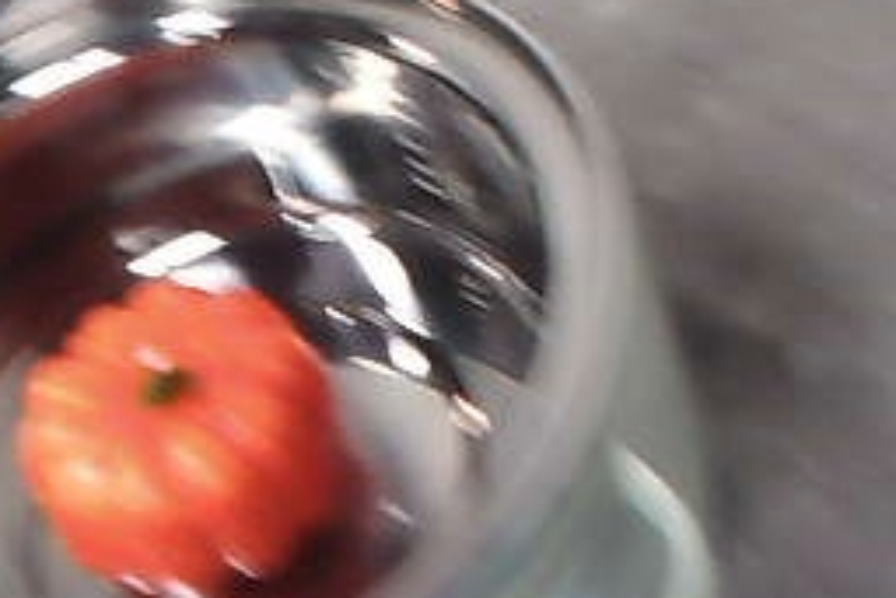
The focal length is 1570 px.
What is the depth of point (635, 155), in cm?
53.8
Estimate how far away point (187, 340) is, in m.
0.399
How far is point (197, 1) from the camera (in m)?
0.438
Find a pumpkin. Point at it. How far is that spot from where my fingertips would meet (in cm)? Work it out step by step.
Where the fingertips would meet: pixel (373, 503), depth ≈ 13.4 cm
Pumpkin: pixel (180, 421), depth ≈ 38.1 cm
Forward = object depth − fingertip depth = 38.1 − 13.4 = 24.7 cm
Right of the fingertips ≈ -4.7 cm
Down from the fingertips ≈ 2.8 cm
Straight-line distance = √(forward² + right² + down²) = √(24.7² + (-4.7)² + 2.8²) = 25.3 cm
